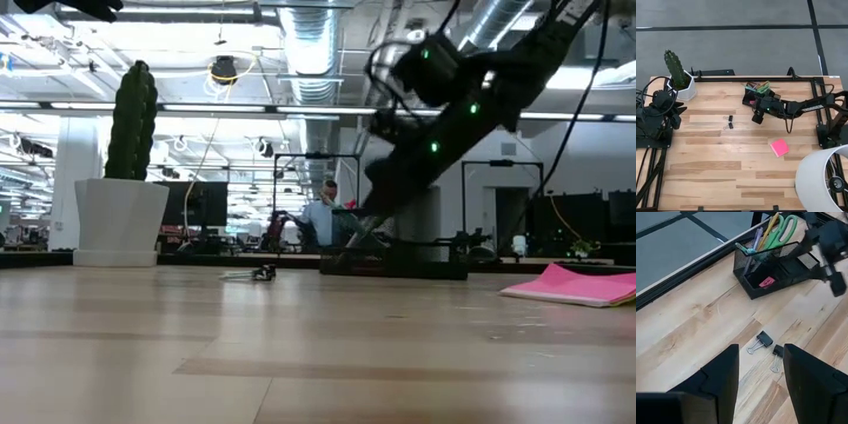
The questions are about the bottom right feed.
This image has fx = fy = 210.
### fingers to the clips at pixel [763, 340] how far
(A) 0.714 m (B) 0.346 m (C) 1.473 m (D) 3.036 m
(B) 0.346 m

